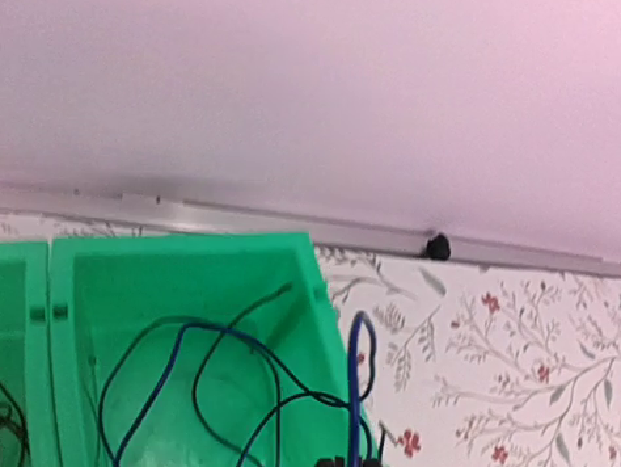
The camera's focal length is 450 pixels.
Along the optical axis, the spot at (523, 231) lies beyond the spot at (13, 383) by eight inches.
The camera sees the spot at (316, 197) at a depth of thirteen inches.
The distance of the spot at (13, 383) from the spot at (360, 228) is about eleven inches.
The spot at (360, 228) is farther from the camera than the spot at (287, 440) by five inches.
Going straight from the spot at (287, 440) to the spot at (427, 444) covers four inches.
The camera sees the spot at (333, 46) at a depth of nine inches.
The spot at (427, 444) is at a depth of ten inches.
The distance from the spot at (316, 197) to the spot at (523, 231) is eight inches.
